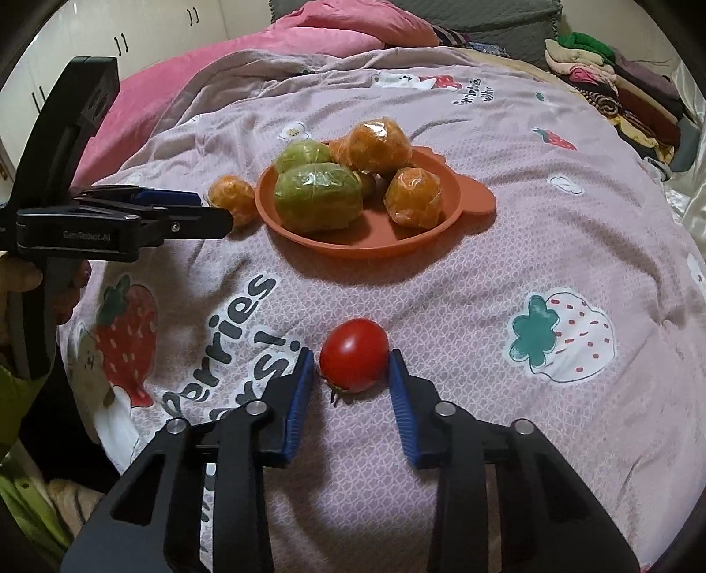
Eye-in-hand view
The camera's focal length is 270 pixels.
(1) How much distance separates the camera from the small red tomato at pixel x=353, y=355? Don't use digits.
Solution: eleven centimetres
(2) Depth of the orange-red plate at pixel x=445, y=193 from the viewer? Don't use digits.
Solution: sixteen centimetres
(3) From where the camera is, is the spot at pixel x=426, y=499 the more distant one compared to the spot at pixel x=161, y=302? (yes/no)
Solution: no
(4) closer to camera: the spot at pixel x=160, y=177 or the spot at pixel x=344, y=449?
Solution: the spot at pixel x=344, y=449
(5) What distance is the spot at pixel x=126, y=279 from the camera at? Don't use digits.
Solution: sixteen centimetres
